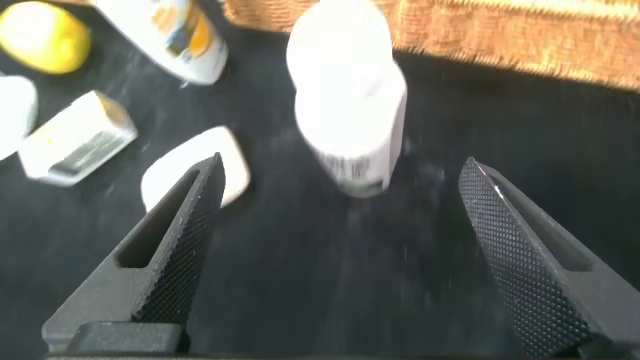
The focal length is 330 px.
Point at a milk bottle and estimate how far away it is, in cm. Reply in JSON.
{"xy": [348, 95], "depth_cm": 13.6}
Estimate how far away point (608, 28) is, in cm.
19.5
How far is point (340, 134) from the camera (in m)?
0.158
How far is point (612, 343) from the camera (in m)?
0.063
